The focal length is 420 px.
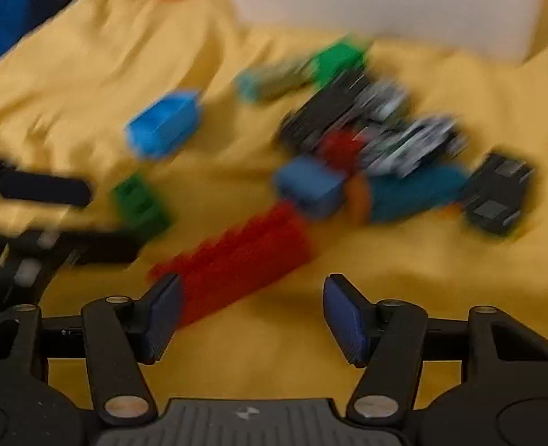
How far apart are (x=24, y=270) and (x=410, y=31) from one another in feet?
0.916

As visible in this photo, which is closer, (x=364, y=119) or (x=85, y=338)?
(x=85, y=338)

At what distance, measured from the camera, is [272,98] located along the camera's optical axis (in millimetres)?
264

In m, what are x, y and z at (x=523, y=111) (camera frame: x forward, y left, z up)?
(0.224, -0.156, 0.065)

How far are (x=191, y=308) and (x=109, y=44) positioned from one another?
10.79 inches

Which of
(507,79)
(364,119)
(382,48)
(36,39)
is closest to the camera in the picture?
(364,119)

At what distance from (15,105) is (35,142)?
67 mm

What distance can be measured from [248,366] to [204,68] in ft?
0.690

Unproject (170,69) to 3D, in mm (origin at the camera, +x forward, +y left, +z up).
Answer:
(287, 75, 111)

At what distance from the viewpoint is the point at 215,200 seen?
0.218 meters

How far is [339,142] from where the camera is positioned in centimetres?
20.6

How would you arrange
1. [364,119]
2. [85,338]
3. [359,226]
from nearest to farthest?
[85,338] → [359,226] → [364,119]

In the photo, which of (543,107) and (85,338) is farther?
(543,107)

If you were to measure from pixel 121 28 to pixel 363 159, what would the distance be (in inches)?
11.00

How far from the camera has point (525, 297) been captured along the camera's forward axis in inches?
6.25

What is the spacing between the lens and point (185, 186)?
22.7 cm

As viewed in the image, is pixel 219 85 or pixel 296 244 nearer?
pixel 296 244

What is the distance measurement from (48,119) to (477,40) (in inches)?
12.59

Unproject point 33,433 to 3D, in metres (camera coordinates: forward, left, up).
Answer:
(0.046, 0.031, -0.029)

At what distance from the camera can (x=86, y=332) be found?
3.20 inches

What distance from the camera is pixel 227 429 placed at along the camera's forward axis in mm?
53

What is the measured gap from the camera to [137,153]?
0.800ft

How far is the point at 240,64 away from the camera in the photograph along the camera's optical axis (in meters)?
0.288
